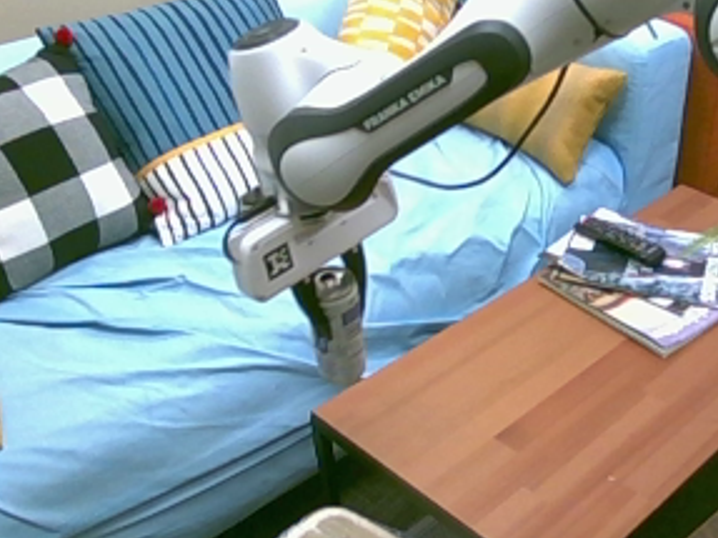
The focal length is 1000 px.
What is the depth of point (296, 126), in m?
0.852
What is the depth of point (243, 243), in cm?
99.3
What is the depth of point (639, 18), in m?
0.785
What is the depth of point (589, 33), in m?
0.800
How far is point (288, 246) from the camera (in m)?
1.028
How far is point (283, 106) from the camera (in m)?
0.936
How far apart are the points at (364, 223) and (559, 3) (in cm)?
39.6
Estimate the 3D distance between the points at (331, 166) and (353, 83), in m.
0.095
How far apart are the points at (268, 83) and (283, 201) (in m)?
0.127
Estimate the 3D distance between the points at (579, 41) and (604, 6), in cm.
4.5
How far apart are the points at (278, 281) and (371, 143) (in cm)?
25.2
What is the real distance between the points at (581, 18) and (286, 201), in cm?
37.2
